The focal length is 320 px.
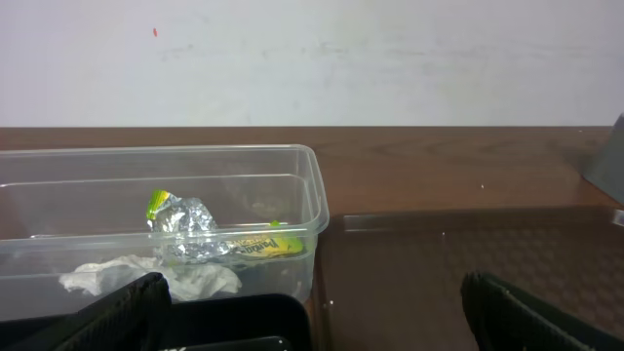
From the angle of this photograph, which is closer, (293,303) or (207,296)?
(293,303)

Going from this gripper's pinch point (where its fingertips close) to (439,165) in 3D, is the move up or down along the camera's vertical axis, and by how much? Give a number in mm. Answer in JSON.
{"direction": "up", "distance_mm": 50}

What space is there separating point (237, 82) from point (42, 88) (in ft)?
1.083

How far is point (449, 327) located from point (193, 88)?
52.4 centimetres

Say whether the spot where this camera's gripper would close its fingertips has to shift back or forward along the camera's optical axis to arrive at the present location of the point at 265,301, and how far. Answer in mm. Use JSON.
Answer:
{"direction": "forward", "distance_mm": 135}

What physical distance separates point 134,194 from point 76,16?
1.213 feet

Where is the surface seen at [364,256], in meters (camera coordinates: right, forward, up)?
(0.051, 0.325, -0.083)

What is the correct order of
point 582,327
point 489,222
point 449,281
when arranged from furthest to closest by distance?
1. point 489,222
2. point 449,281
3. point 582,327

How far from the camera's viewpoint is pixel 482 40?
1.845ft

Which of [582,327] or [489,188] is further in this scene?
[489,188]

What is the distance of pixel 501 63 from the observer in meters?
0.586

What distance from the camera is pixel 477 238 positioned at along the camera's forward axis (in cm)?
35.6

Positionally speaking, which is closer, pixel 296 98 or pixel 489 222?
pixel 489 222

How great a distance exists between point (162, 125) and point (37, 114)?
0.695 feet

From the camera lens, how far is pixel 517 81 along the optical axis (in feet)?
1.987

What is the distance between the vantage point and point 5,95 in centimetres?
53.5

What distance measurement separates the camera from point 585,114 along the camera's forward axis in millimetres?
656

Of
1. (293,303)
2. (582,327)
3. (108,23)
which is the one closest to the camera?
(582,327)

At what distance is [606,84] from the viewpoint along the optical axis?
24.67 inches

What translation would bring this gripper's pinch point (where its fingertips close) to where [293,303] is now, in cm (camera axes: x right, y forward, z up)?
(-1.4, 13.3, -5.9)

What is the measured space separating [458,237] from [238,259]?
9.77 inches

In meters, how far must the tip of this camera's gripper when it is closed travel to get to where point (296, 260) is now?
0.158

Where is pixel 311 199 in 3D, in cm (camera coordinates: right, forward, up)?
(-0.3, 27.9, -2.1)

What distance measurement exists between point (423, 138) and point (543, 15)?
0.974 ft

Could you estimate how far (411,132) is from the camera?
603mm

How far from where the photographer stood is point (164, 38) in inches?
20.32

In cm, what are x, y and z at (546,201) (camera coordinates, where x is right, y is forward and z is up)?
(31.4, 42.5, -3.5)
